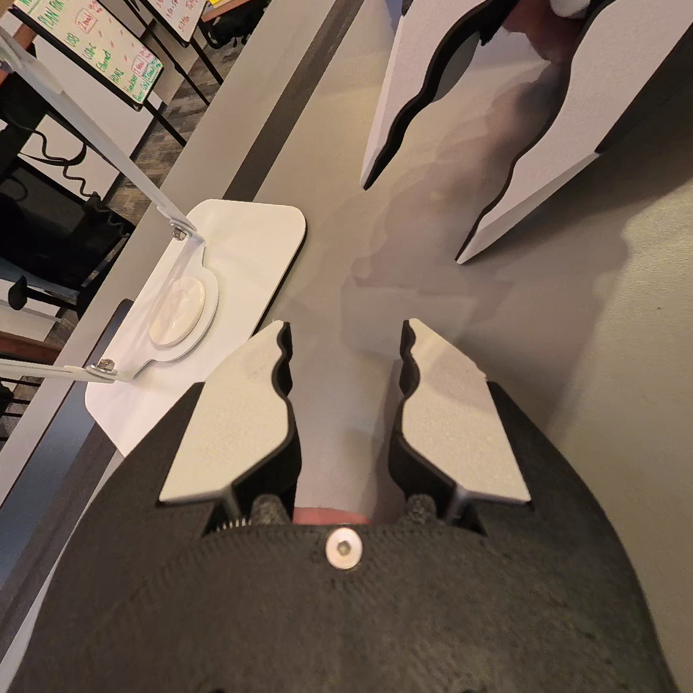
Measured point to point, the white base plate at (247, 262) and the grey table at (600, 337) are 22.3 centimeters apart.
The range from the camera to the grey table at (600, 337) is 12.2 centimeters.
The whiteboard at (94, 56) has a depth from the camera of 88.5 centimeters.
From the camera, the white base plate at (247, 262) is more distant than the spot at (311, 295) by 3.4 centimeters.
Relative to the camera, the spot at (94, 386) sits at a depth of 26.7 centimeters.
From the lens, the spot at (332, 74) is about 27.4 centimeters away.
The spot at (277, 222) is at a depth of 23.1 centimeters.
Seen from the camera, the spot at (61, 585) lies at a depth of 4.8 centimeters.
